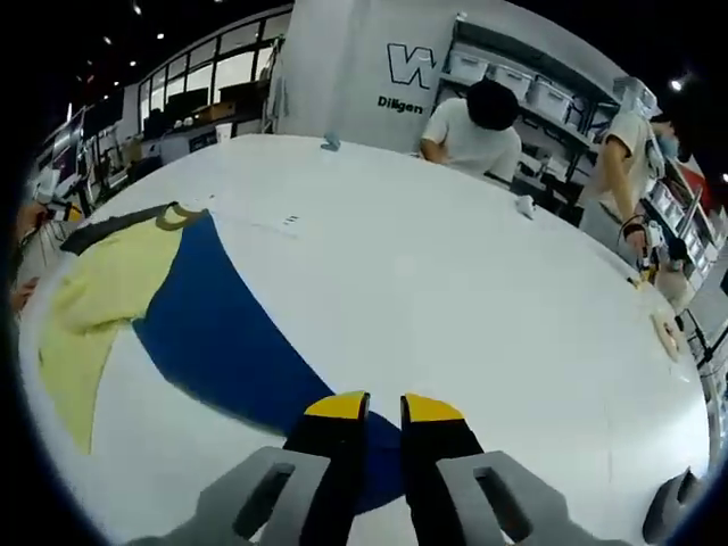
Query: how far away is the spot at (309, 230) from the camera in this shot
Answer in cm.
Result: 31.7 cm
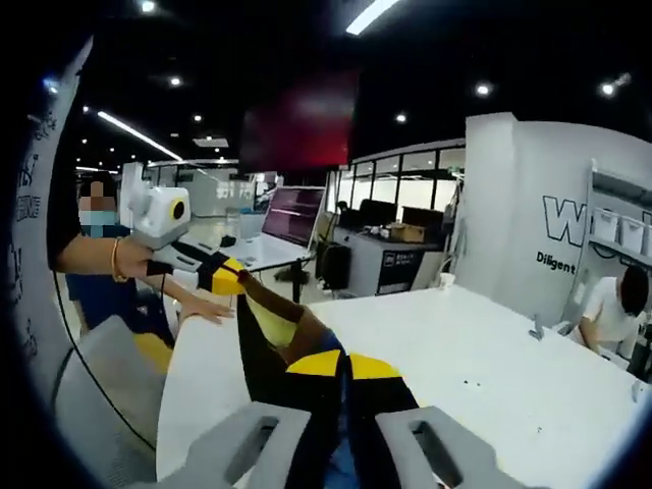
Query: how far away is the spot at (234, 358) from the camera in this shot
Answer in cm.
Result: 38.3 cm
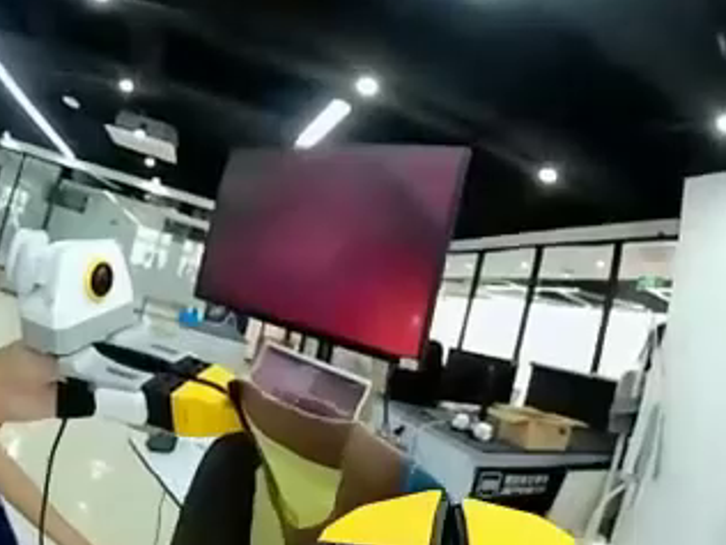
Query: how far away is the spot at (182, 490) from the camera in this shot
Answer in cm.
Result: 72.5 cm
